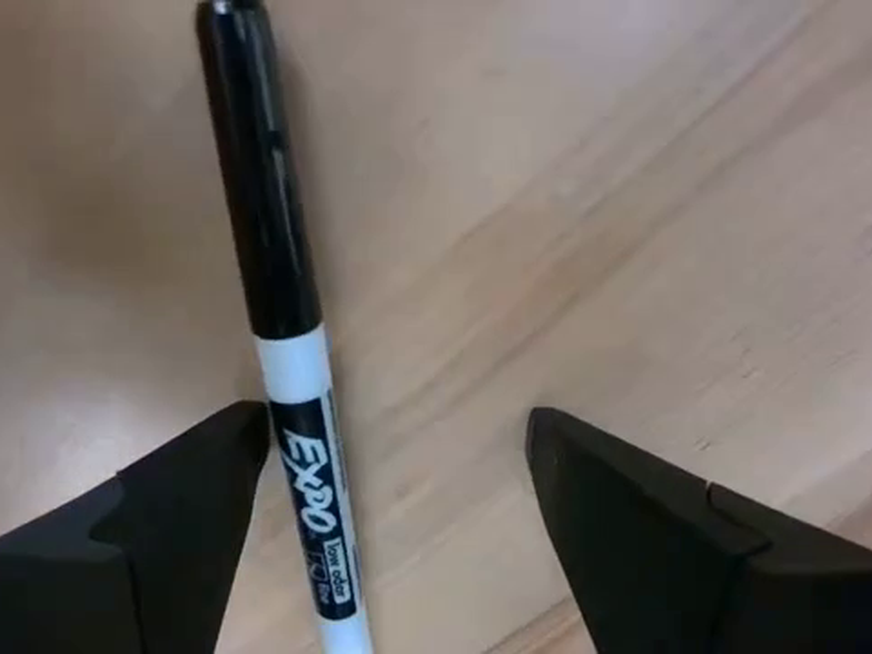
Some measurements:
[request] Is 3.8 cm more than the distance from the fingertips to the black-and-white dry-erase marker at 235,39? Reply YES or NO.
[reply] NO
